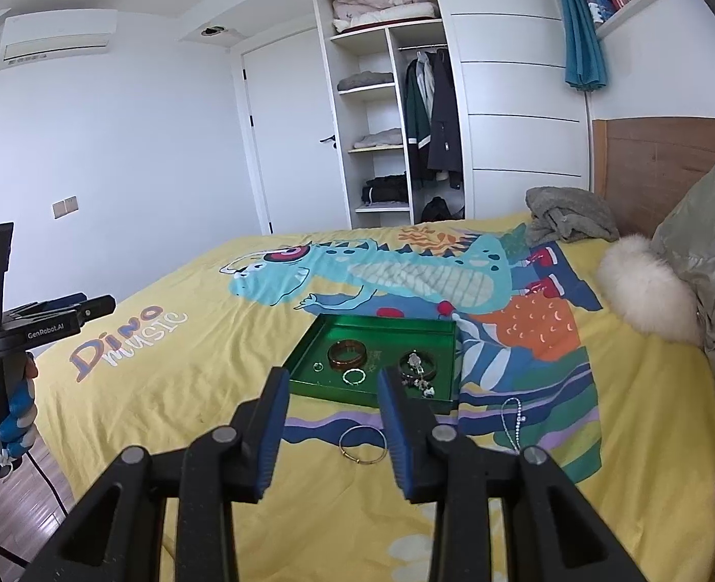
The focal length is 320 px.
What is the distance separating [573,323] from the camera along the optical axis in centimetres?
48.2

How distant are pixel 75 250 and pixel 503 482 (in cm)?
205.4

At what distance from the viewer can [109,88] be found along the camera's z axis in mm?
1217

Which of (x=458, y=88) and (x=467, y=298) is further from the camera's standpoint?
(x=458, y=88)

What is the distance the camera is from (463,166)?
1.523 metres

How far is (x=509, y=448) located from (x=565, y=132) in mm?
1612

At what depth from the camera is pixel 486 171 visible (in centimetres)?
148.7

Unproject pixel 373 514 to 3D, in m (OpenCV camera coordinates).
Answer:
(0.024, 0.273, 0.314)

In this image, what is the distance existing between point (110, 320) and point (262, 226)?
7.001 feet

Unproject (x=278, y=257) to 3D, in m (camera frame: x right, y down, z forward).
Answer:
(-0.307, -0.131, 1.195)

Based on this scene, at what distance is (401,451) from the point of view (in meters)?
0.084

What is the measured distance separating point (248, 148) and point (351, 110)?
1195 mm

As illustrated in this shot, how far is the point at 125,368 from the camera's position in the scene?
1.953 ft

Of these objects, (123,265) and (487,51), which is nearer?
(487,51)

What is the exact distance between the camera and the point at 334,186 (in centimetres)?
243.7

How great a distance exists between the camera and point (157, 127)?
1661 mm

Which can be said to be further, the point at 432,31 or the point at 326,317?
the point at 432,31
